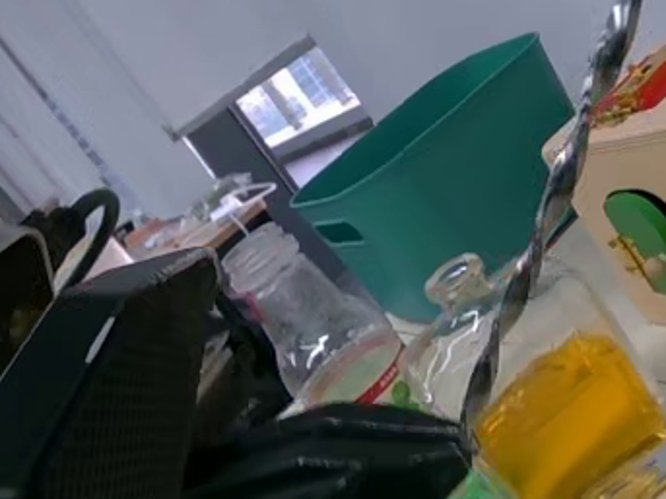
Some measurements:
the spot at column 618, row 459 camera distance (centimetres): 34.3
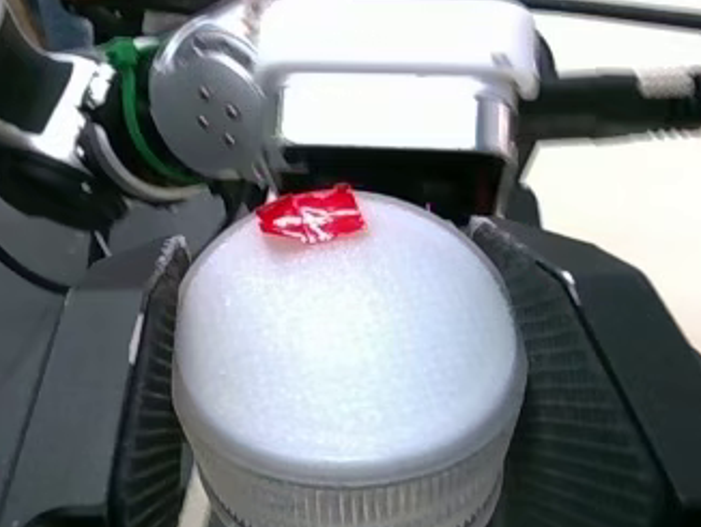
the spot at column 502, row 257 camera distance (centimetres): 9.3
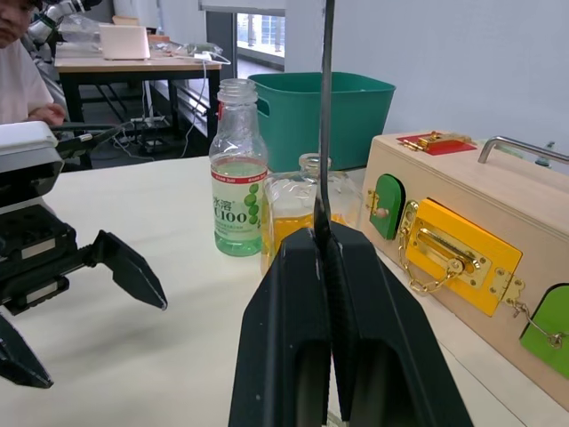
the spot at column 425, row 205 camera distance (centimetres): 35.4
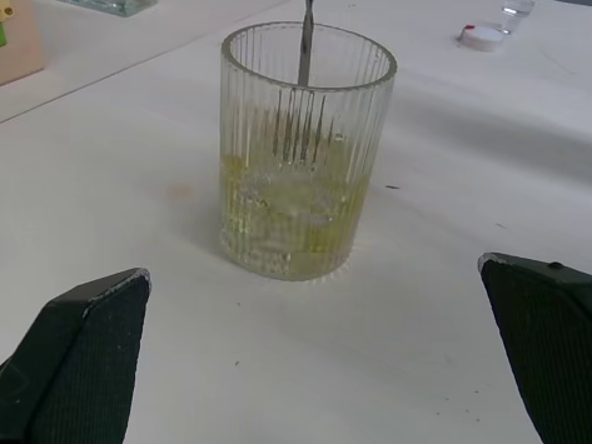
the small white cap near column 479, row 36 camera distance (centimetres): 47.2
